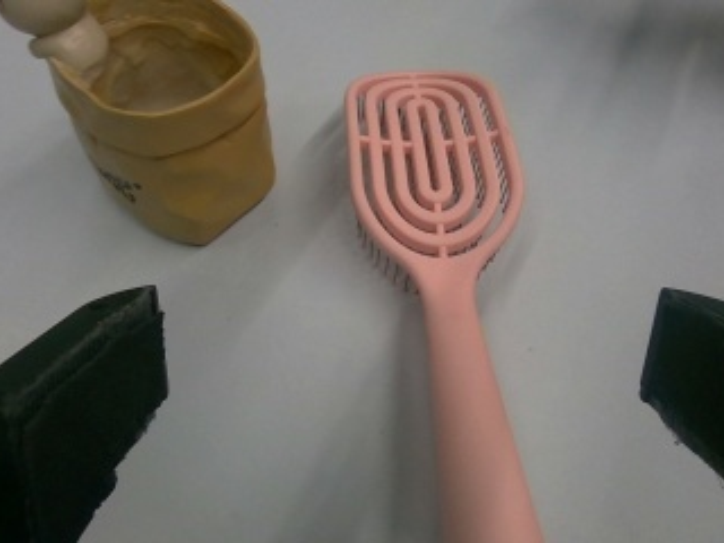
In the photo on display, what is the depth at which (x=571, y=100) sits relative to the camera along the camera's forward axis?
0.957 feet

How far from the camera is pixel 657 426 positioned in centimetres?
19.8

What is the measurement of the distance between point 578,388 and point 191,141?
0.18 metres

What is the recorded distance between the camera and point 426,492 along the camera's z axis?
0.585 ft

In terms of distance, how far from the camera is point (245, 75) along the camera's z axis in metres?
0.17

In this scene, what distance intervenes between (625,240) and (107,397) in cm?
24.3

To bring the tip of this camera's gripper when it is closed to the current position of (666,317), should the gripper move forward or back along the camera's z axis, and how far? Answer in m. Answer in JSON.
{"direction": "back", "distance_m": 0.032}

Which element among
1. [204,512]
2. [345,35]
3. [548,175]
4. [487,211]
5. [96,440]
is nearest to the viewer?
[96,440]

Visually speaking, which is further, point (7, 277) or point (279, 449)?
point (7, 277)

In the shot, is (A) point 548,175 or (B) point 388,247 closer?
(B) point 388,247

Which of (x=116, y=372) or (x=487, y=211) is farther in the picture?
(x=487, y=211)

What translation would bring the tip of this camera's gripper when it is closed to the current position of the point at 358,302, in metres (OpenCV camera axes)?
(-0.011, 0.006, 0.101)

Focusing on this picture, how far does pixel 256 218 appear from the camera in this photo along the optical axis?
0.23 m

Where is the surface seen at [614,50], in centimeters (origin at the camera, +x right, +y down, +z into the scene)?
(16.4, -14.4, 31.9)

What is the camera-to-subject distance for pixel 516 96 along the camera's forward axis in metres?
0.29

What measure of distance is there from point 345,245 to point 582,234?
0.12 metres

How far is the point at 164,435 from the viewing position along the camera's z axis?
181 millimetres

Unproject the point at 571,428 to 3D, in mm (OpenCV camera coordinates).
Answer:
(83, 63, 195)

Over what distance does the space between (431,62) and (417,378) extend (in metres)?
0.20

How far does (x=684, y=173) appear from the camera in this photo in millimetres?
269

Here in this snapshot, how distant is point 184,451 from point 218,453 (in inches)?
0.49

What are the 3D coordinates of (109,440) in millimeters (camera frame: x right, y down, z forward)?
(-36, 24, 69)

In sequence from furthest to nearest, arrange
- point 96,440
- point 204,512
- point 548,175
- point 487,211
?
point 548,175, point 487,211, point 204,512, point 96,440

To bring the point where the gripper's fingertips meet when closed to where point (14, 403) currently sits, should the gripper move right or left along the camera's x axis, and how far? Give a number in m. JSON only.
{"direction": "left", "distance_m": 0.048}

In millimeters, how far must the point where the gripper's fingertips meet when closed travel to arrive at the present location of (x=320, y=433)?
93

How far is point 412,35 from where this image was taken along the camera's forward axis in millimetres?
311

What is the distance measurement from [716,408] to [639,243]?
0.19 meters
